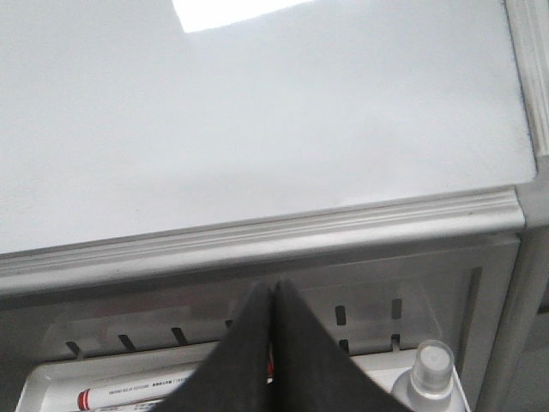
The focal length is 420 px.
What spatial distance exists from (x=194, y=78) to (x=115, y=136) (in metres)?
0.047

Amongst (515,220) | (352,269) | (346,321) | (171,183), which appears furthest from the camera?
(346,321)

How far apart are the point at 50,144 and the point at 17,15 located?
0.221ft

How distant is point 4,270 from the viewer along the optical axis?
0.199 metres

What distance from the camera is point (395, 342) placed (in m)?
0.325

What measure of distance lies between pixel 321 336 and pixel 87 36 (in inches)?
7.48

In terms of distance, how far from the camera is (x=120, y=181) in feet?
0.657

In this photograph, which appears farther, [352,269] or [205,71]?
[352,269]

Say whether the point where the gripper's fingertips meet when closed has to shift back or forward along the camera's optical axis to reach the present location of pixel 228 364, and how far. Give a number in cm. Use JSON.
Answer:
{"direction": "back", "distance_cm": 4.4}

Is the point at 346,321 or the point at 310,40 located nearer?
the point at 310,40

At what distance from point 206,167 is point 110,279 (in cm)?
6.8

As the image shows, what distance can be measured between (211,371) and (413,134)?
0.150 meters

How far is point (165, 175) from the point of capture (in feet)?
0.652

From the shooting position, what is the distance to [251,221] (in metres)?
0.193

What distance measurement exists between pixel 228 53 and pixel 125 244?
0.102 metres

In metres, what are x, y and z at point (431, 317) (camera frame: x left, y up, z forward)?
(-0.106, -0.083, 0.292)

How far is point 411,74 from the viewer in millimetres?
192

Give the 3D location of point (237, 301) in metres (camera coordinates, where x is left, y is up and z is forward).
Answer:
(0.026, -0.066, 0.265)

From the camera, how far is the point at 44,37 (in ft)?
0.680

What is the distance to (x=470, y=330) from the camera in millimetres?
295

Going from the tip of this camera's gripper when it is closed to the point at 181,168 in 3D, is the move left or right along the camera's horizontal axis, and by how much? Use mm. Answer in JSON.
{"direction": "left", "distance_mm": 46}

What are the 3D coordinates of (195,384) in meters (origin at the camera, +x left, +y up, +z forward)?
(0.013, -0.030, 0.067)

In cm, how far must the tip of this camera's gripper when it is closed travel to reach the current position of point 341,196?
8.5

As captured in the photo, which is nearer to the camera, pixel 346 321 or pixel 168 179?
pixel 168 179

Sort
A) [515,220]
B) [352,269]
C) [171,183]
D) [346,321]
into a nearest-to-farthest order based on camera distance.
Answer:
1. [515,220]
2. [171,183]
3. [352,269]
4. [346,321]

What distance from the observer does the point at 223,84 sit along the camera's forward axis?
199 millimetres

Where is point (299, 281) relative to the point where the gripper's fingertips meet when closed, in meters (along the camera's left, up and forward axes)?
(-0.011, -0.014, 0.110)
